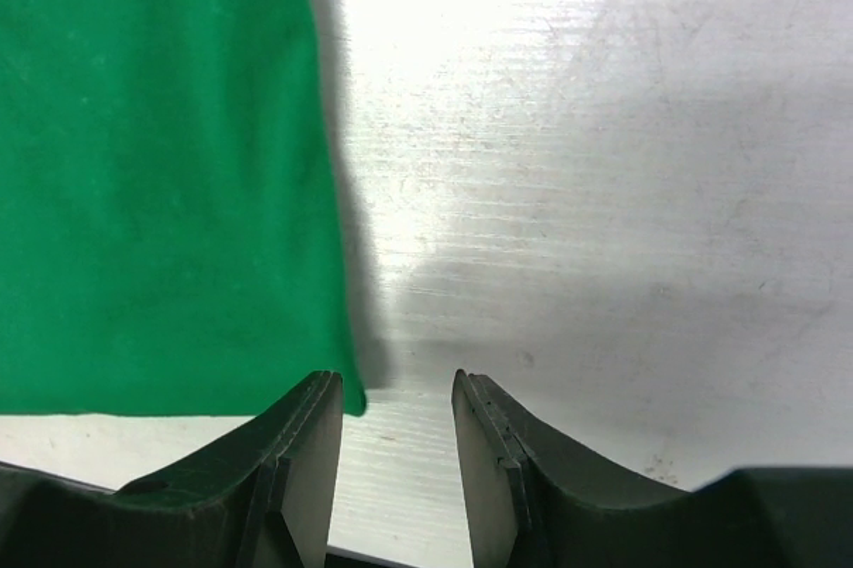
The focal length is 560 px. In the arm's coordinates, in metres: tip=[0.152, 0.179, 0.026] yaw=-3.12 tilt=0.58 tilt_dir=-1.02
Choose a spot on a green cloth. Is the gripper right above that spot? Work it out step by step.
Green cloth: at (145, 247)
Spot straight below the gripper: (418, 336)
Gap right in the image ≈ -0.092 m
Gap up in the image ≈ 0.023 m
Image right, in the arm's axes = (cos(yaw), sin(yaw)) = (cos(-3.12), sin(-3.12)) = (-1.000, -0.022)
Image up, in the arm's axes = (-sin(yaw), cos(yaw)) = (0.022, -1.000)
Move = gap right × image right + gap up × image up = -0.092 × (-1.000, -0.022) + 0.023 × (0.022, -1.000) = (0.093, -0.021) m
Target = tip + move = (0.152, 0.179) + (0.093, -0.021) = (0.245, 0.158) m
Length of the move = √(0.093² + (-0.021)²) = 0.095 m
Lined up (within 0.02 m)? 0.095 ≥ 0.02, so no
